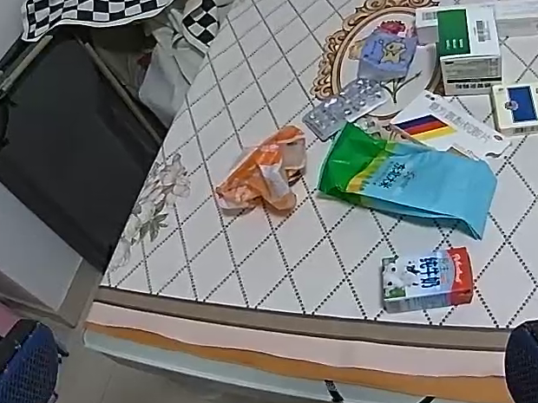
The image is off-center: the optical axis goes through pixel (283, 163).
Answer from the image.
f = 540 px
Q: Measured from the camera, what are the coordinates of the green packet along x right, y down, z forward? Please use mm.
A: [130, 8, 559]
